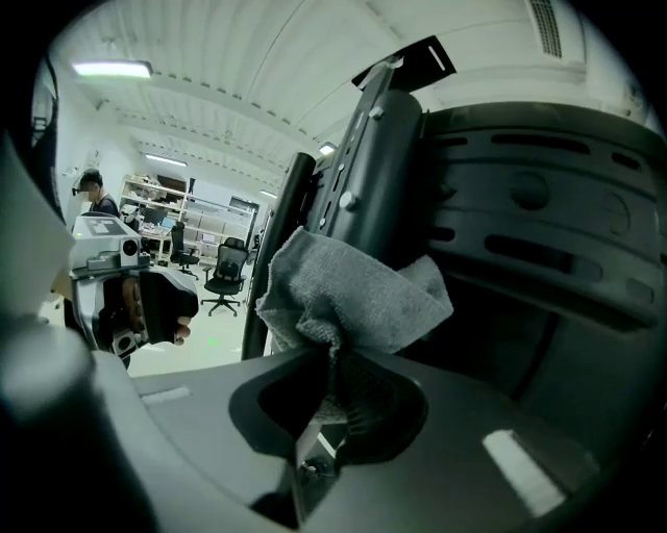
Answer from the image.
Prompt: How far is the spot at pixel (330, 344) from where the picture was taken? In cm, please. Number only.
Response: 10.0

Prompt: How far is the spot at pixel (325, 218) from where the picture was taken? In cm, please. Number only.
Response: 21.7

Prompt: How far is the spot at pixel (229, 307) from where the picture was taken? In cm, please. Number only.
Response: 213.5

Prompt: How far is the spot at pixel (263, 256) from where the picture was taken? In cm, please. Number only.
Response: 27.0

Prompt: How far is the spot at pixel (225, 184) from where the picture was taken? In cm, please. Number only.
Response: 375.9

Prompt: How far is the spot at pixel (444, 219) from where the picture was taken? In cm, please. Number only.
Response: 11.4

